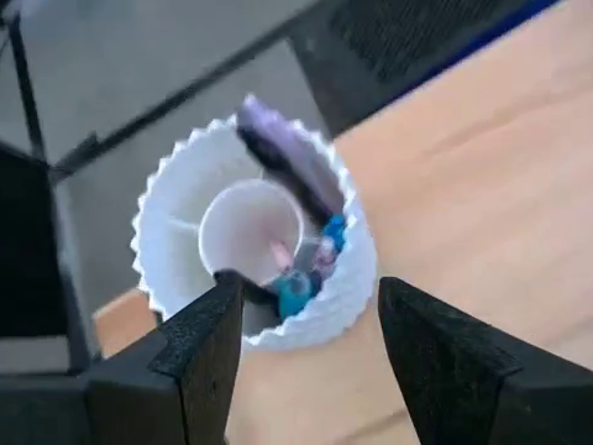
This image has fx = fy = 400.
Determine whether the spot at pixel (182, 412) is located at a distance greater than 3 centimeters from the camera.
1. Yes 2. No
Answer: 1. Yes
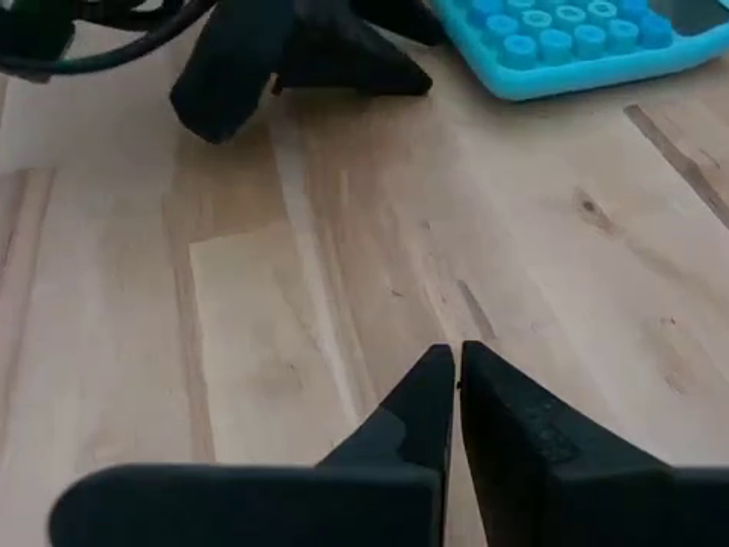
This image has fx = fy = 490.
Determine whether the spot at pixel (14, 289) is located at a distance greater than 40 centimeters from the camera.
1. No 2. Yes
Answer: 1. No
